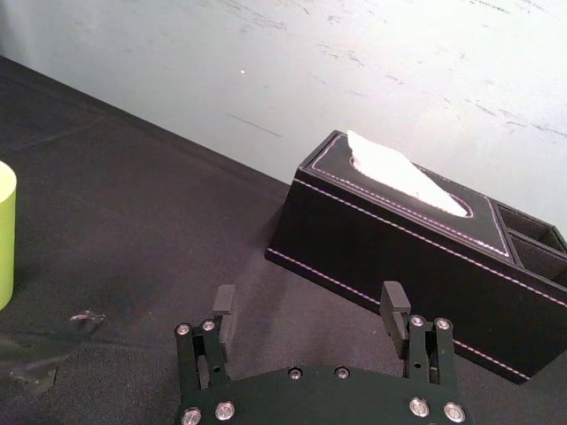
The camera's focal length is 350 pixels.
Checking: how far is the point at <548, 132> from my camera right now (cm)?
around 54.4 cm
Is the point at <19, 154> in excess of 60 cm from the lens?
no
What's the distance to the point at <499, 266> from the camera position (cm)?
around 24.4 cm
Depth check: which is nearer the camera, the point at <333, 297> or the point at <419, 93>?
the point at <333, 297>
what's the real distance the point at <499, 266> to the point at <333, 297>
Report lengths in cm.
around 12.8 cm
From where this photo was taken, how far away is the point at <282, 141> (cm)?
around 69.7 cm
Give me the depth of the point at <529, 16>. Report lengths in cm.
around 48.7 cm
